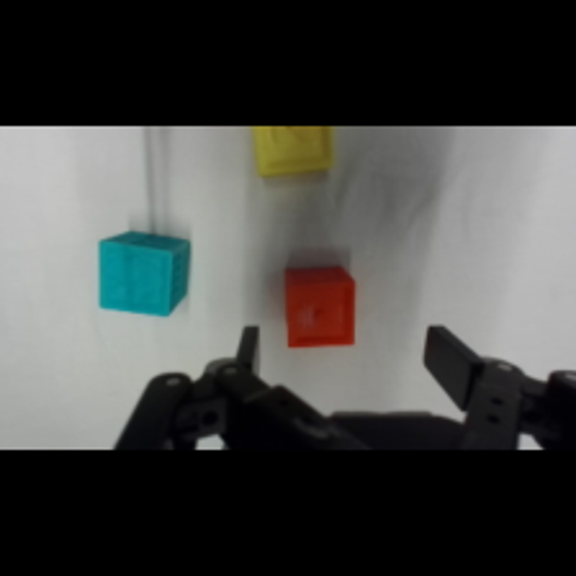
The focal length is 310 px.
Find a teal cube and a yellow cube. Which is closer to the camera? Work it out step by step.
Teal cube: pixel (142, 273), depth ≈ 24.3 cm
Yellow cube: pixel (291, 150), depth ≈ 21.7 cm
Compare the depths: 21.7 < 24.3
Closer: yellow cube
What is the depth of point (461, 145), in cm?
26.4
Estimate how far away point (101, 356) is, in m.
0.318
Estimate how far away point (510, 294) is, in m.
0.303
